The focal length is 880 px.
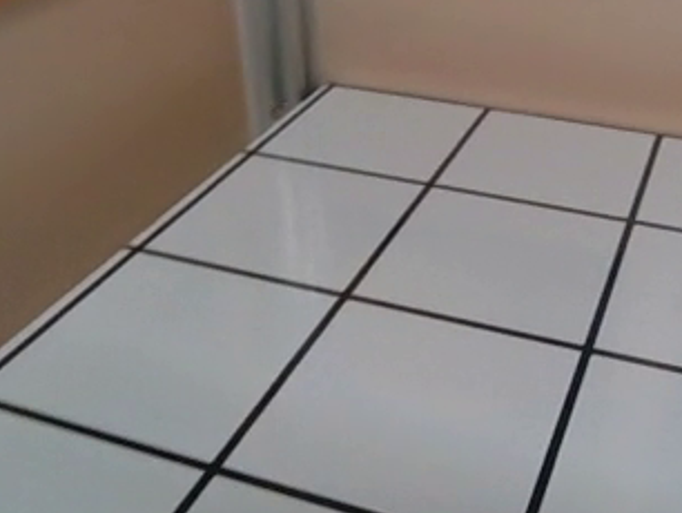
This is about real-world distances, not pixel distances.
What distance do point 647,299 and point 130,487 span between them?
208 mm

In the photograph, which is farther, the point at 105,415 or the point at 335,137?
the point at 335,137

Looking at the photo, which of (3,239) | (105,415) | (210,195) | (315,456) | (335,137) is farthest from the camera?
(335,137)

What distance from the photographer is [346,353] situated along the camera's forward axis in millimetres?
332

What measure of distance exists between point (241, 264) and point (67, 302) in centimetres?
7.1

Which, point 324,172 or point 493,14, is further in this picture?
point 493,14

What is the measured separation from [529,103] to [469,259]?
19.0cm

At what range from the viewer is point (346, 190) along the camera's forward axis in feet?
1.438

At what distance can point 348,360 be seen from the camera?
1.080 ft

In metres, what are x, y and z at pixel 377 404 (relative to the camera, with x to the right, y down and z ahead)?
(0.013, 0.051, 0.307)

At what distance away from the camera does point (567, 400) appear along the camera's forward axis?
0.302 meters

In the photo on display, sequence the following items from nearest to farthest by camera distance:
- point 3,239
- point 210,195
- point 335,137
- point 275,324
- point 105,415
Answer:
point 105,415 < point 275,324 < point 3,239 < point 210,195 < point 335,137

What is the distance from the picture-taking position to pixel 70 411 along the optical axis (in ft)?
1.032

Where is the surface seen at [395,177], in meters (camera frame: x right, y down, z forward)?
(0.028, -0.040, 0.447)

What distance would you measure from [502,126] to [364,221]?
12.8 centimetres

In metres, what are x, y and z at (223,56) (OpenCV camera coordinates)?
(-0.067, -0.116, 0.526)

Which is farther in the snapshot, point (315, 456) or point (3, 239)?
point (3, 239)

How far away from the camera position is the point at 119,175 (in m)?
0.446

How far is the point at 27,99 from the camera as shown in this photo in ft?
1.295

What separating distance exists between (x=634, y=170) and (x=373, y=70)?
0.197 meters

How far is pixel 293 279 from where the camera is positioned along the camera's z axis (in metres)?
0.374

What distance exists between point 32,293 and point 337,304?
0.448ft

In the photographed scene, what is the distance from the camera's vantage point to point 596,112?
517 millimetres
